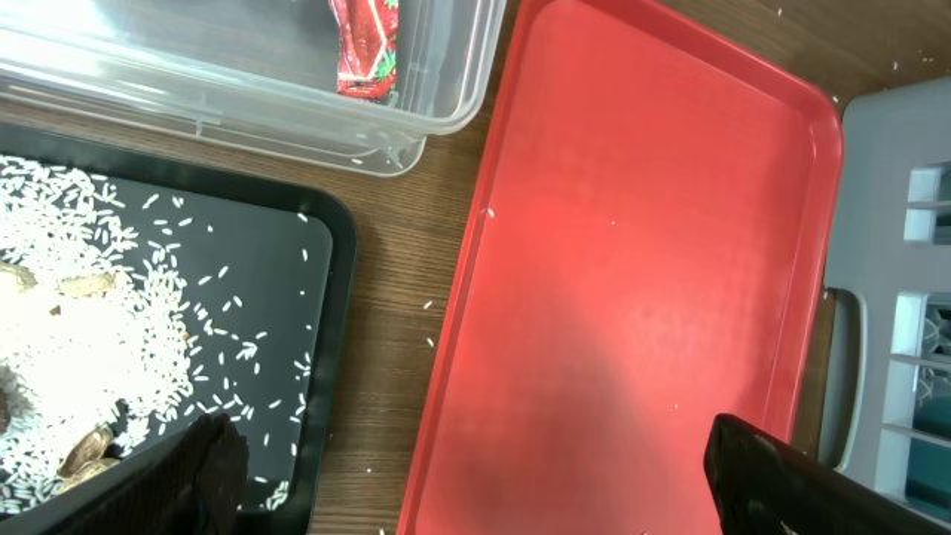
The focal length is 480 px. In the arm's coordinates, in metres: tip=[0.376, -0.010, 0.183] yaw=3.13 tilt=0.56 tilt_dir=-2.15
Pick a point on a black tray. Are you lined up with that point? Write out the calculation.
Black tray: pixel (321, 342)
Going straight down, the gripper lands at: (365, 328)
Offset right in the image ≈ -0.025 m
Offset up in the image ≈ -0.007 m
Image right, in the arm's axes = (cos(yaw), sin(yaw)) = (cos(3.13), sin(3.13)) = (-1.000, 0.012)
Image up, in the arm's axes = (-sin(yaw), cos(yaw)) = (-0.012, -1.000)
Move = offset right * image right + offset up * image up = -0.025 * (-1.000, 0.012) + (-0.007) * (-0.012, -1.000) = (0.025, 0.007) m
Target = tip + move = (0.376, -0.010) + (0.025, 0.007) = (0.401, -0.003) m
Distance to move = sqrt(0.025^2 + 0.007^2) = 0.026 m
Lined up (within 0.02 m)? 0.026 >= 0.02, so no
